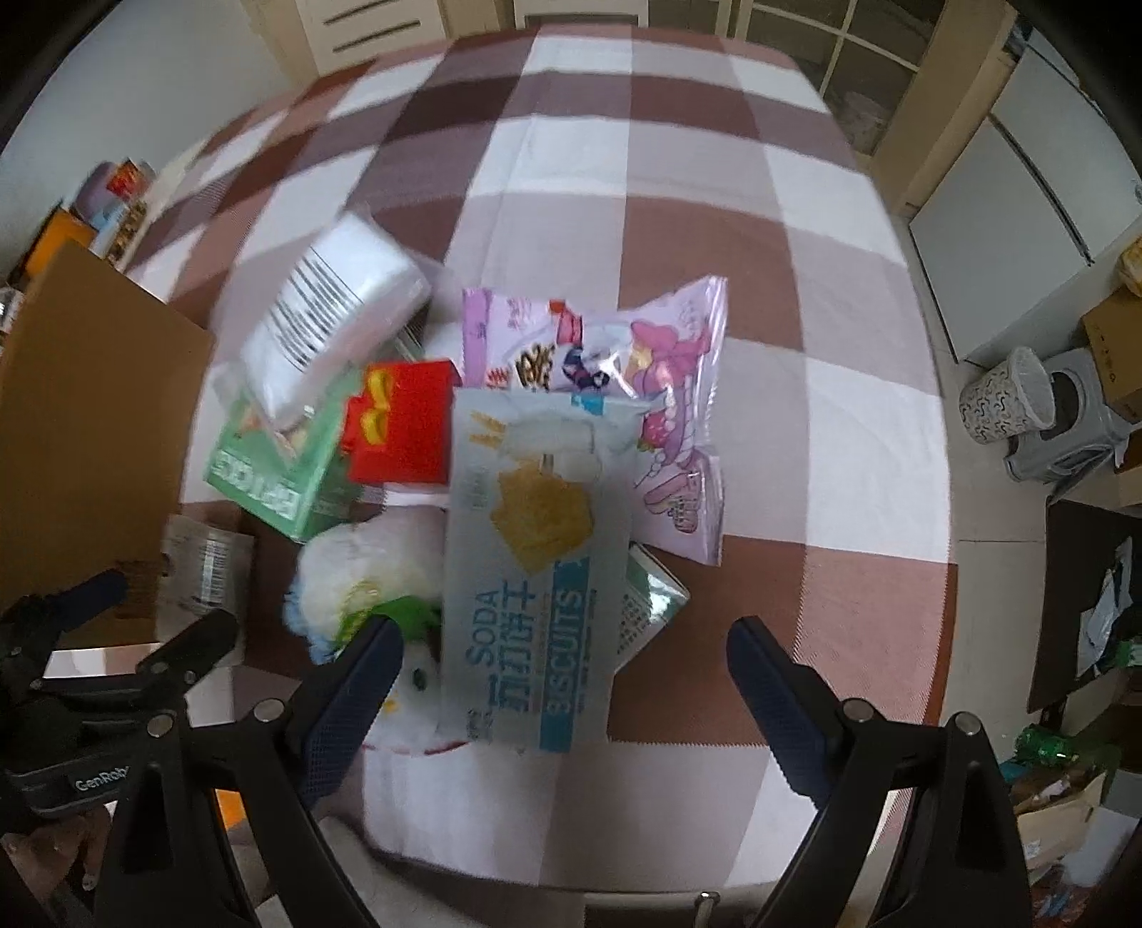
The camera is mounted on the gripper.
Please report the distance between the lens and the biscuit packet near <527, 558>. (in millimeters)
about 131 millimeters

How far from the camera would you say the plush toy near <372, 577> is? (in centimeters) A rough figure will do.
about 14 centimeters

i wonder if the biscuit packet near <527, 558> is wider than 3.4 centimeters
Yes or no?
yes

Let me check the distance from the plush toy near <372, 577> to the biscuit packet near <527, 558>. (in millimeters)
about 57 millimeters

